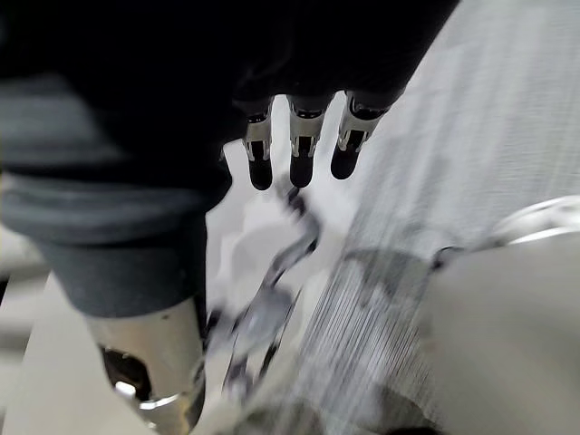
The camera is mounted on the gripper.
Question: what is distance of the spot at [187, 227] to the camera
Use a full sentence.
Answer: Looking through the camera, the spot at [187, 227] is about 59 millimeters away.

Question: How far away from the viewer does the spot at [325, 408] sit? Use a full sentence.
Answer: The spot at [325, 408] sits 552 millimeters from the camera.

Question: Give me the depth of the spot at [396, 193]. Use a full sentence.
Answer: The spot at [396, 193] sits 540 millimeters from the camera.

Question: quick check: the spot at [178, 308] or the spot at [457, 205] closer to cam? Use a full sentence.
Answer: Out of the spot at [178, 308] and the spot at [457, 205], closest to the camera is the spot at [178, 308].

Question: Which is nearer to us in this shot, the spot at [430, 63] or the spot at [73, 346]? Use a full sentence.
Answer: For the spot at [430, 63] versus the spot at [73, 346], closer to the camera is the spot at [73, 346].

